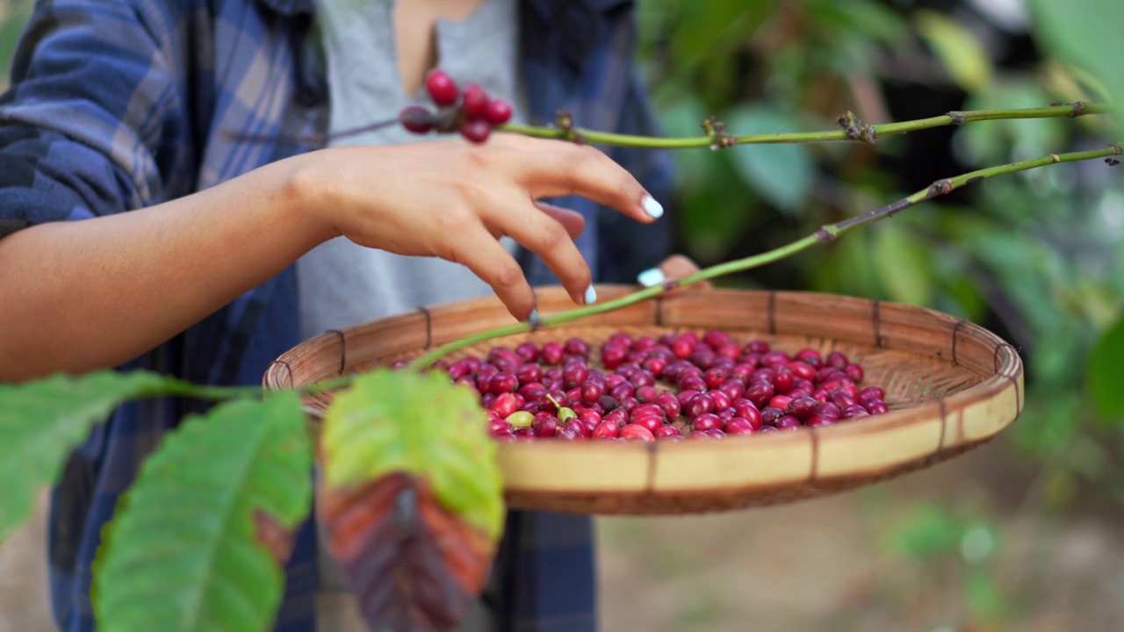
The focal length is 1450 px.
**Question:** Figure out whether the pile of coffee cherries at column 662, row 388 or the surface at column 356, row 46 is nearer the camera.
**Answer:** The pile of coffee cherries at column 662, row 388

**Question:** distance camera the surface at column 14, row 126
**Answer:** 851 millimeters

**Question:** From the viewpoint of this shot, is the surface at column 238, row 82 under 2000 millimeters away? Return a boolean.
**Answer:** True

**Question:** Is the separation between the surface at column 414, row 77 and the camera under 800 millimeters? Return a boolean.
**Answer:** False

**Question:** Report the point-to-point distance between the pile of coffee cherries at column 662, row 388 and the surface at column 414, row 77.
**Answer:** 377 millimeters

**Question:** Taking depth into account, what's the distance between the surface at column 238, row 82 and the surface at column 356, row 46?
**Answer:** 123 millimeters

